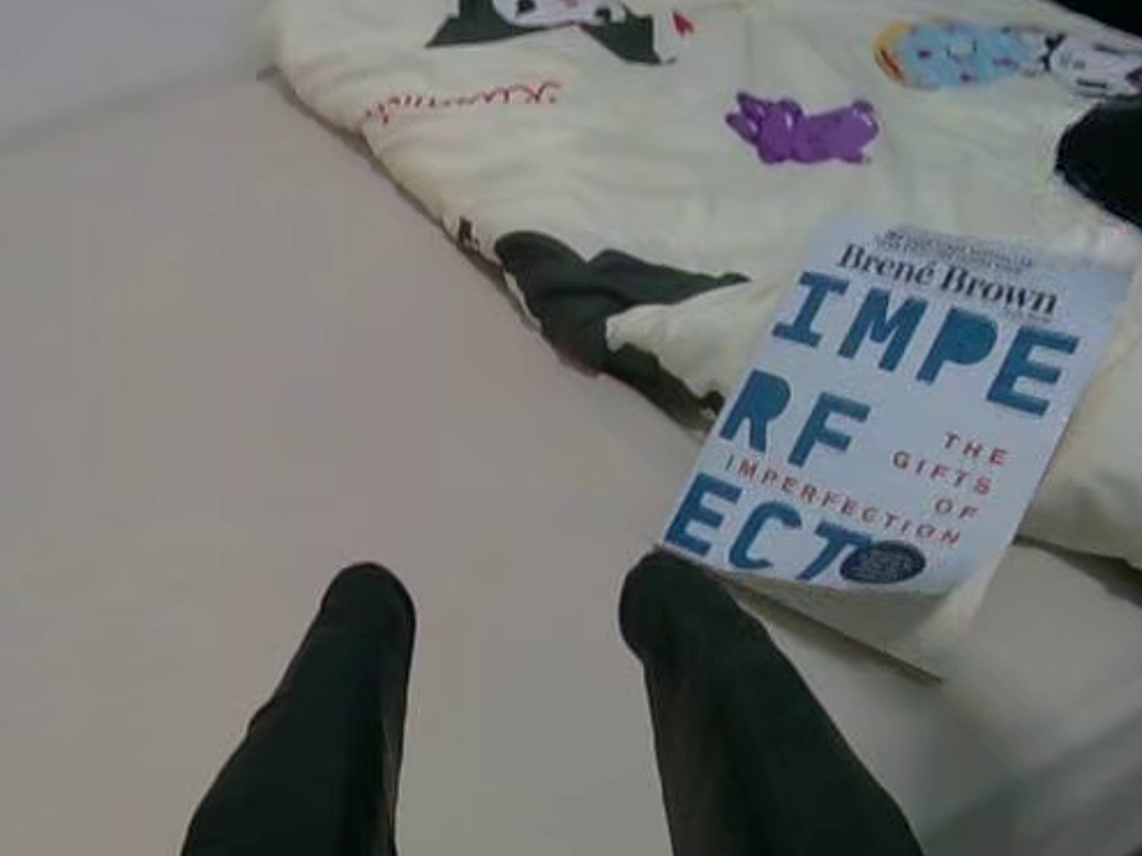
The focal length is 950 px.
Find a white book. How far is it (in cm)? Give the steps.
Location: (893, 432)
Edge pixels: (761, 341), (1041, 477)
Apparent size = √((1041 − 761)² + (477 − 341)²) = 311 px
True size ≈ 14.4 cm
Depth = focal length × true size ÷ apparent size = 950 × 14.4 ÷ 311 = 44.0 cm
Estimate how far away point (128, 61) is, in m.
0.891
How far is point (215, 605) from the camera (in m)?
0.487
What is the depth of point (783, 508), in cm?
45.9
